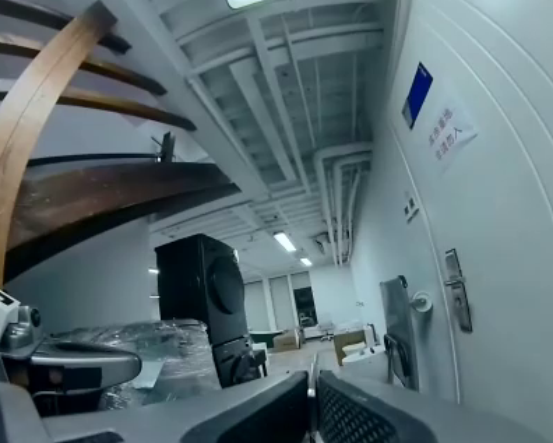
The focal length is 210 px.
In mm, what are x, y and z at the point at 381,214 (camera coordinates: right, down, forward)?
(944, -91, 1777)

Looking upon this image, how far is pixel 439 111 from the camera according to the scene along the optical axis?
61.6 cm

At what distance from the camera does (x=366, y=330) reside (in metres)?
3.11

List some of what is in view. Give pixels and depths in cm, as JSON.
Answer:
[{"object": "lock plate", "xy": [458, 292], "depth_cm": 59.5}]

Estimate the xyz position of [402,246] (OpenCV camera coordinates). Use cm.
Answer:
(89.7, 15.3, 133.2)

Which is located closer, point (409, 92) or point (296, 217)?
point (409, 92)

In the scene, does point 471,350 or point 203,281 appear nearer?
point 471,350

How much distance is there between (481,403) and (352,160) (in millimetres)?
1930

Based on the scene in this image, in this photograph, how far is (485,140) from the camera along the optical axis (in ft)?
1.39

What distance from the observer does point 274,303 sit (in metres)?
4.79

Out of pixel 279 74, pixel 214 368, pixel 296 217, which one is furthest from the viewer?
pixel 296 217

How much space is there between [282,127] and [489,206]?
4.911 ft

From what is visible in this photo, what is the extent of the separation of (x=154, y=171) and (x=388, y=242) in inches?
69.86

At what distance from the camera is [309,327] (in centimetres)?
428.2

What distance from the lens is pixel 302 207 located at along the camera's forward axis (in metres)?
3.26

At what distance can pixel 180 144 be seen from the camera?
3544 mm

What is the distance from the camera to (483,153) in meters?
0.44

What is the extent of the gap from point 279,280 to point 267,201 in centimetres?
283.7
